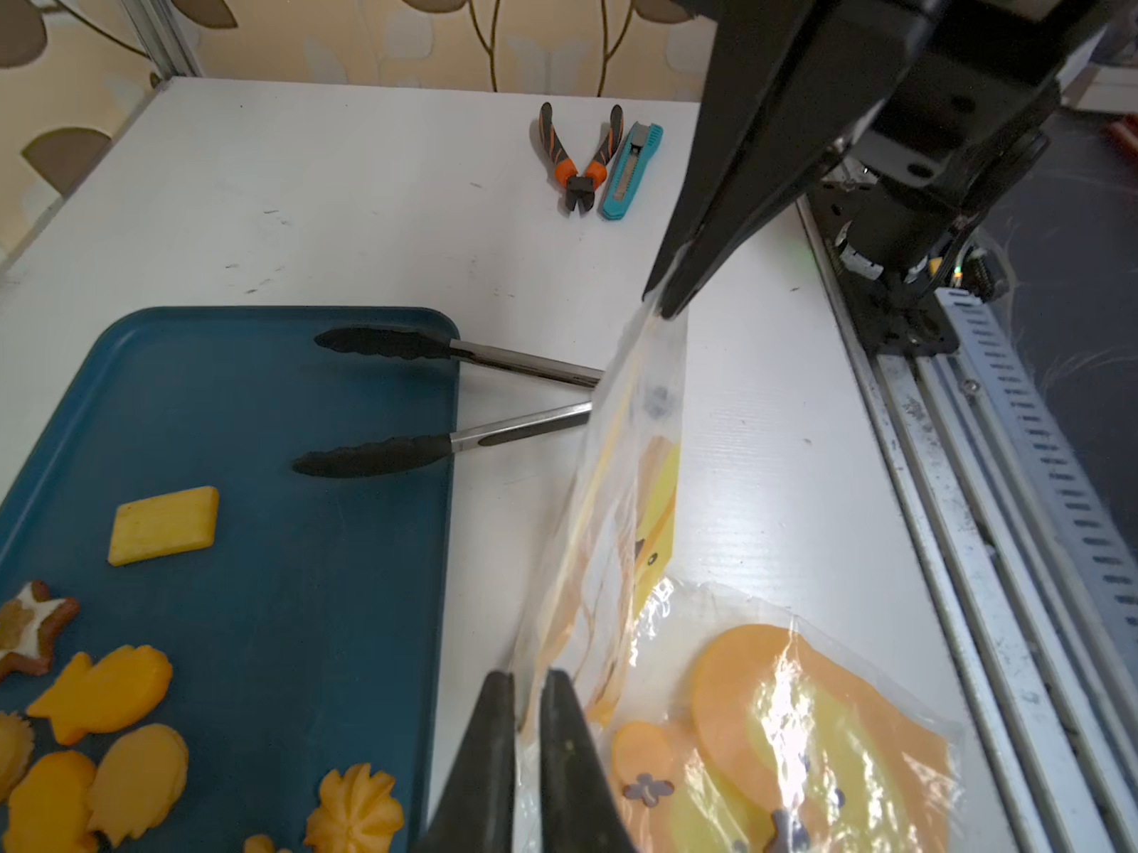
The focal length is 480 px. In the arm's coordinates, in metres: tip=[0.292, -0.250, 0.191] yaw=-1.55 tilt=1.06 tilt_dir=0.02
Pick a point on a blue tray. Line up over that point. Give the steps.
Blue tray: pixel (291, 620)
Where the gripper would land: (532, 734)
Offset right in the picture ≈ -0.132 m
Offset up in the picture ≈ 0.050 m
Picture right, in the arm's axes = (cos(yaw), sin(yaw)) = (cos(-1.55), sin(-1.55)) = (0.021, -1.000)
Picture up, in the arm's axes = (-sin(yaw), cos(yaw)) = (1.000, 0.021)
Move = offset right × picture right + offset up × picture up = -0.132 × (0.021, -1.000) + 0.050 × (1.000, 0.021) = (0.047, 0.133) m
New position = tip + move = (0.292, -0.250) + (0.047, 0.133) = (0.339, -0.117) m
Distance to move = √(0.047² + 0.133²) = 0.141 m
Lined up before moving (within 0.02 m)? 0.141 ≥ 0.02, so no
